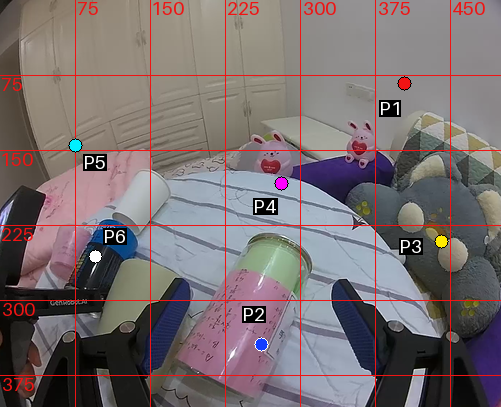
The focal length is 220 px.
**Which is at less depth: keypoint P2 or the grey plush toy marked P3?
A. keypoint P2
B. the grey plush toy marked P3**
A

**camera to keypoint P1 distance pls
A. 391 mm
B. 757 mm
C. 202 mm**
B

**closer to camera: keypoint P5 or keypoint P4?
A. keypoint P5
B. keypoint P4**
B

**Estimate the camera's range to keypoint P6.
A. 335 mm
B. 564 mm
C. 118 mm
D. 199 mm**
D

